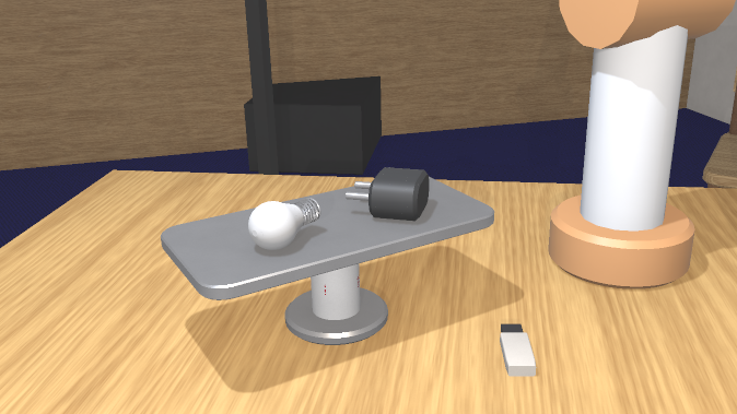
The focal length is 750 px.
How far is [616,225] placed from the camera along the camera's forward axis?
0.496 metres

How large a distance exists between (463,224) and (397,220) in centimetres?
3.8

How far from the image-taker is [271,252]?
402mm

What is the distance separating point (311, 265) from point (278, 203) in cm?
3.8

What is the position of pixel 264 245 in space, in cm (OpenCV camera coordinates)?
(-5.5, 2.0, 39.5)

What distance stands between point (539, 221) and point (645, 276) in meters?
0.130

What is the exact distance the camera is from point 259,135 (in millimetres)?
2543

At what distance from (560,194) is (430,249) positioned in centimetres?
16.4

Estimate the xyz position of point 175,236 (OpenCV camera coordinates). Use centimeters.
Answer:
(-10.9, 1.7, 42.5)

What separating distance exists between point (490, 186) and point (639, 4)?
0.281m

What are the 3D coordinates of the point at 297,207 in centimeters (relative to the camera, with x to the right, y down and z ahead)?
(-3.9, 0.0, 41.0)

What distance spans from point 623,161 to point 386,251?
6.99 inches

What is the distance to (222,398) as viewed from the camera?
394mm

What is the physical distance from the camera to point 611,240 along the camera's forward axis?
0.483 meters

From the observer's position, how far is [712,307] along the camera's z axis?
46.7 centimetres

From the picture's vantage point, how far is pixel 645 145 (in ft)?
1.550

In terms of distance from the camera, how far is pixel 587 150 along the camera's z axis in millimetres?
503

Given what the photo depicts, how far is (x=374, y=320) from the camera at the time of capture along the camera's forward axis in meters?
0.448
